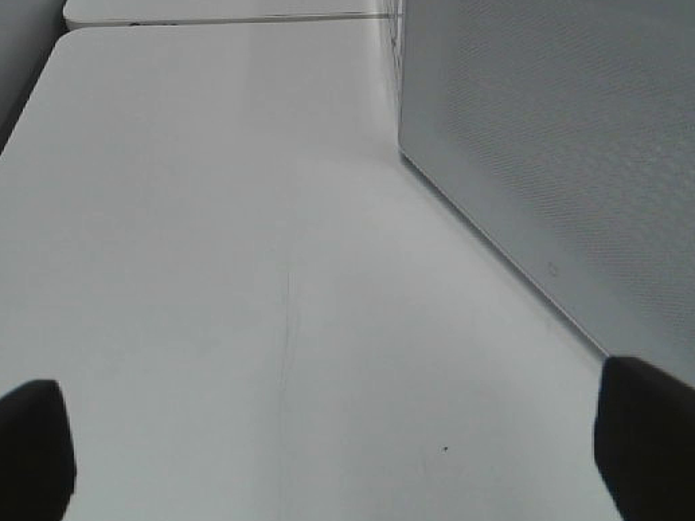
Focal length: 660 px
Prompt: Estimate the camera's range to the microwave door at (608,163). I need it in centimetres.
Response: 34.5 centimetres

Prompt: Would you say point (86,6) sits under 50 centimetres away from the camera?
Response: No

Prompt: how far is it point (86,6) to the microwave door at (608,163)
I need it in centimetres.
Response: 60.6 centimetres

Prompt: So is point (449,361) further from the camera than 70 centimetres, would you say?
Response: No

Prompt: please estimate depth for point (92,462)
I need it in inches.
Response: 15.2 inches

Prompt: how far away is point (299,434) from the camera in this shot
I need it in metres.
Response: 0.393 metres

